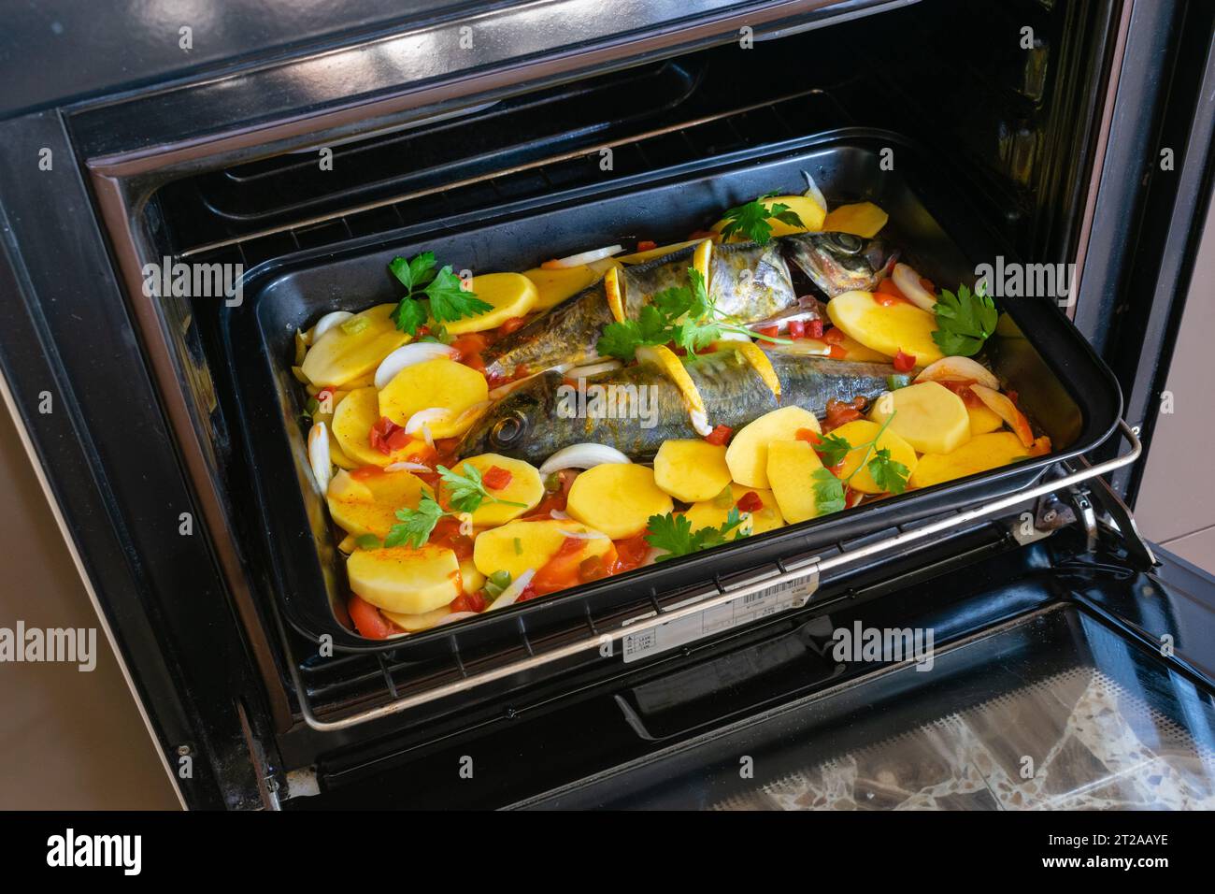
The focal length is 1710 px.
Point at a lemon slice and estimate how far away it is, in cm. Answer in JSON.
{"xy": [679, 382], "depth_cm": 82.1}
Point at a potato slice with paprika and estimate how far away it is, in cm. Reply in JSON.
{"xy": [405, 578], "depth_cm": 75.5}
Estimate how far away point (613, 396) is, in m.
0.826
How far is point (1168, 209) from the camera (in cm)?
78.9
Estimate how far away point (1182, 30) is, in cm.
74.8
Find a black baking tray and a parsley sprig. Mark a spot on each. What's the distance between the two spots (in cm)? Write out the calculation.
Black baking tray: pixel (607, 221), depth ≈ 90.4 cm
Parsley sprig: pixel (673, 322), depth ≈ 85.4 cm
Offset in the image plane ≈ 6.6 cm
Depth offset = 90.4 - 85.4 = 5.0 cm
Straight-line distance = √(offset in the image plane² + depth offset²) = √(6.6² + 5.0²) = 8.3 cm
